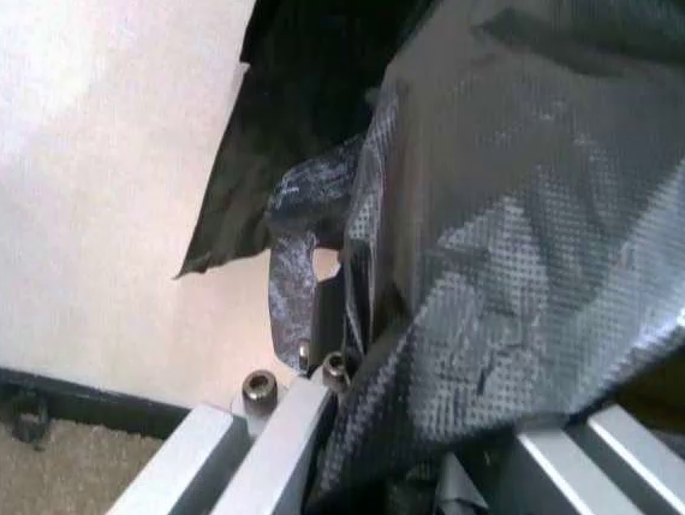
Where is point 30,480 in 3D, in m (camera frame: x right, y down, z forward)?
(-0.337, 0.180, 0.407)

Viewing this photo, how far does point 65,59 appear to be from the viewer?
0.887 feet

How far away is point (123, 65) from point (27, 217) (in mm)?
144

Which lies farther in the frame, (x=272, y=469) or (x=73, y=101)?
(x=73, y=101)

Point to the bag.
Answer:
(519, 255)

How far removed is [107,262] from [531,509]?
0.388 meters

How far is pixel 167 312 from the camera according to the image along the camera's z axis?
40.3cm

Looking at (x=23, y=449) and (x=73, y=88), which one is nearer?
(x=73, y=88)

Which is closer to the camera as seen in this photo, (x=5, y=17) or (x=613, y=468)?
(x=613, y=468)

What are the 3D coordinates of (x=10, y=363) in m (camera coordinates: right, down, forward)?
(-0.357, 0.086, 0.408)

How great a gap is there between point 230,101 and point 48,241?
0.640ft

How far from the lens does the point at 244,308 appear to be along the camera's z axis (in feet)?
1.366

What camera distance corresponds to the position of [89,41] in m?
0.267

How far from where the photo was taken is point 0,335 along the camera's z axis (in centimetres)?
38.5

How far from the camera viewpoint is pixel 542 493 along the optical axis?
0.066 meters

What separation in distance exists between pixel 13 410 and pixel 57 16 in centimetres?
34.3

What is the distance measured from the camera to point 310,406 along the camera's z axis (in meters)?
0.081

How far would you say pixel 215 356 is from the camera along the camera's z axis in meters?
0.449
